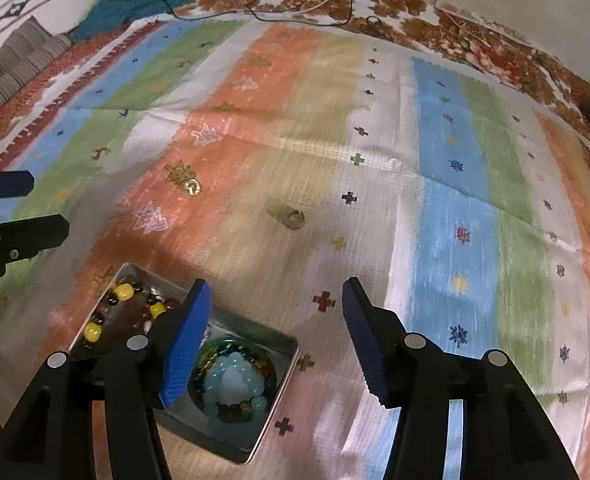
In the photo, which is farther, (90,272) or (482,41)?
(482,41)

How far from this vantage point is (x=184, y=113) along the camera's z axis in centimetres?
35.8

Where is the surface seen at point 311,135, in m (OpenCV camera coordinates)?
(0.021, -0.130, 0.350)

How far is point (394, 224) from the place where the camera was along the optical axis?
29.4cm

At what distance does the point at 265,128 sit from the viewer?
35.3cm

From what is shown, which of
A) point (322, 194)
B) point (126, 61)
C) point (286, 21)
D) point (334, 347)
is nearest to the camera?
point (334, 347)

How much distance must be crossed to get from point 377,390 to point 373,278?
0.20m

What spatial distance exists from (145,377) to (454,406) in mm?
261

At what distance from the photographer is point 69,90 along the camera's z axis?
40.0 cm

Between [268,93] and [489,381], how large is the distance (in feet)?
1.41

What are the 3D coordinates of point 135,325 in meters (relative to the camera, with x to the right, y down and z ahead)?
(-0.136, 0.077, 0.217)

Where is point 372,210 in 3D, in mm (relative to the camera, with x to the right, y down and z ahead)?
(82, -30, 301)

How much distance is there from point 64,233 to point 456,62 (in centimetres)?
77.9

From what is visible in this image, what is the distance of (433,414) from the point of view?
54 mm

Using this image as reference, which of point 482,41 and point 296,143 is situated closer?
point 296,143

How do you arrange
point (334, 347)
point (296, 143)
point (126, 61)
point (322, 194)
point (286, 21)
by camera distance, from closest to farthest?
1. point (334, 347)
2. point (322, 194)
3. point (296, 143)
4. point (126, 61)
5. point (286, 21)

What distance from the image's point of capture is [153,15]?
0.56 metres

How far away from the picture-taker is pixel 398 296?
25.8cm

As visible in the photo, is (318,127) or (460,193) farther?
(318,127)

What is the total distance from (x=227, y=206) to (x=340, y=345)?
0.18m

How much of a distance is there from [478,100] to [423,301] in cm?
45.6

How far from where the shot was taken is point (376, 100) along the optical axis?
0.40 m

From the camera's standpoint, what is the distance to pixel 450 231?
11.59 inches
